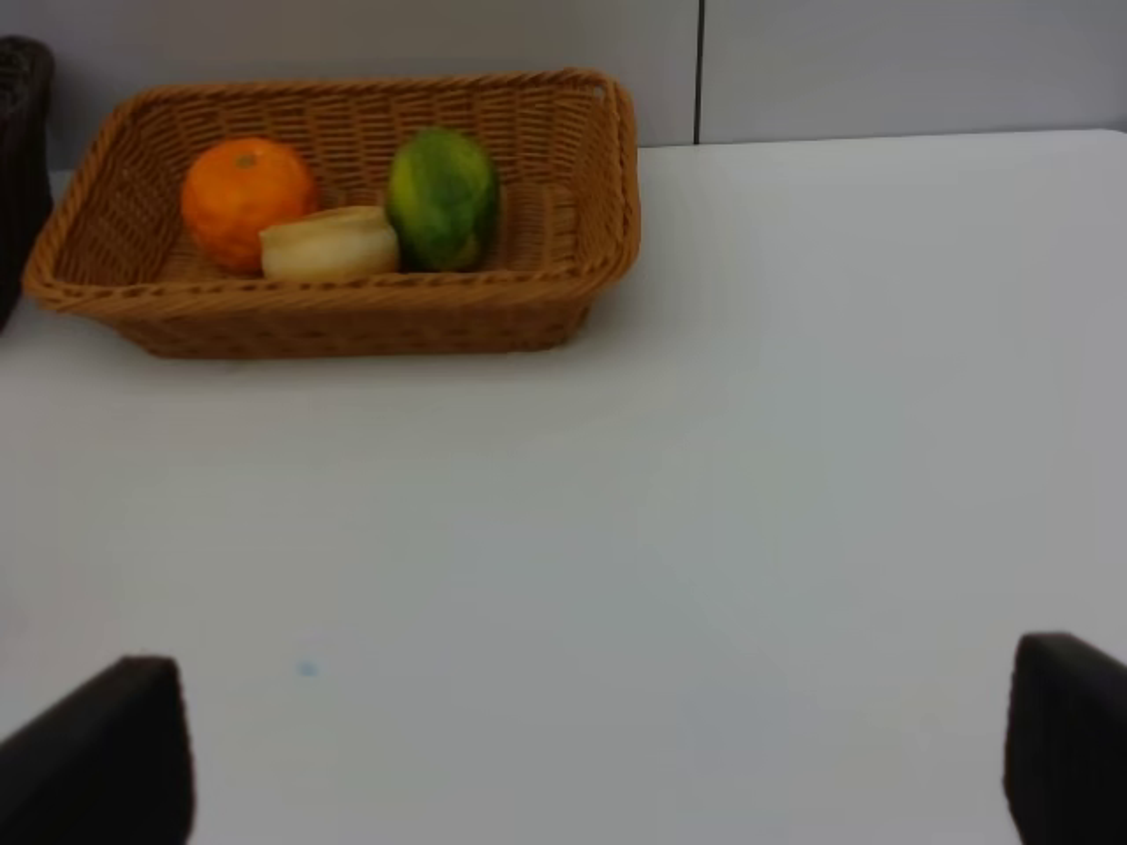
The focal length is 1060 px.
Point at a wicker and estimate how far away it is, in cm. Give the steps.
Pixel: (115, 259)
Edge pixels: (44, 230), (639, 207)
Size in the image = sqrt((639 - 44)^2 + (230 - 207)^2) = 595 px
Actual size ≈ 29.9 cm
Depth = focal length * actual size / size in the image = 1060 * 29.9 / 595 = 53.3 cm
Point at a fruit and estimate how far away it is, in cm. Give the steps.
Pixel: (249, 185)
Edge pixels: (199, 246), (289, 148)
Size in the image = sqrt((289 - 199)^2 + (246 - 148)^2) = 133 px
Actual size ≈ 7.3 cm
Depth = focal length * actual size / size in the image = 1060 * 7.3 / 133 = 58.2 cm
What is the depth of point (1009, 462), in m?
0.487
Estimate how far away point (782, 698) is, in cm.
41.1
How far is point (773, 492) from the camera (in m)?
0.484
